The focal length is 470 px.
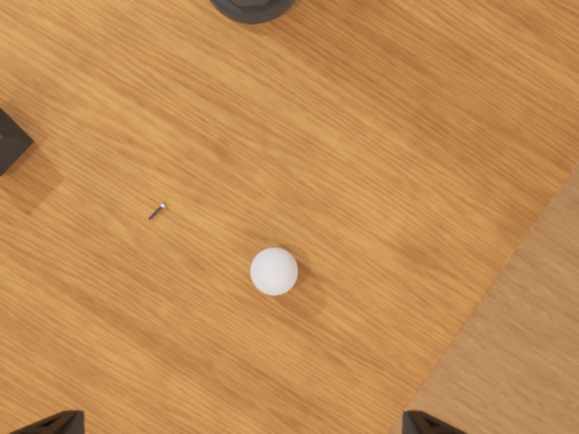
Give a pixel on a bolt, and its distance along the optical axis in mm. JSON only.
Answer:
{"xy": [158, 210], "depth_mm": 422}

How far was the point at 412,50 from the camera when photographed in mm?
409

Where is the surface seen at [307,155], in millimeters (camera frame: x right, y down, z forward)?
(16, -55, 419)

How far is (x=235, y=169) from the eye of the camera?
0.42m

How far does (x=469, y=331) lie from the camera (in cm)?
128.5

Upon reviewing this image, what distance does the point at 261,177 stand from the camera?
1.382ft

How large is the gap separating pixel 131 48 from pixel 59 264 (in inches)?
8.07

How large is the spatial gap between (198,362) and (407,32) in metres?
0.35

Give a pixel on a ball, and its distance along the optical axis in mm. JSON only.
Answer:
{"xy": [274, 271], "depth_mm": 387}

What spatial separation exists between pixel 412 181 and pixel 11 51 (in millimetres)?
373

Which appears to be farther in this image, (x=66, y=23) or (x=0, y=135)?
(x=66, y=23)

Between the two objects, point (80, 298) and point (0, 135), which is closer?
point (0, 135)

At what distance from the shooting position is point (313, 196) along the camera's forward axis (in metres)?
0.42

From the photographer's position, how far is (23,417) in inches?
17.50

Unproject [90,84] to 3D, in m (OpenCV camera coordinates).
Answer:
(-0.176, -0.117, 0.419)

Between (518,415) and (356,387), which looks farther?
(518,415)

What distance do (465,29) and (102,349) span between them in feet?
1.42

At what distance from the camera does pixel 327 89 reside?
1.358 ft

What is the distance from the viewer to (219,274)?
1.408ft
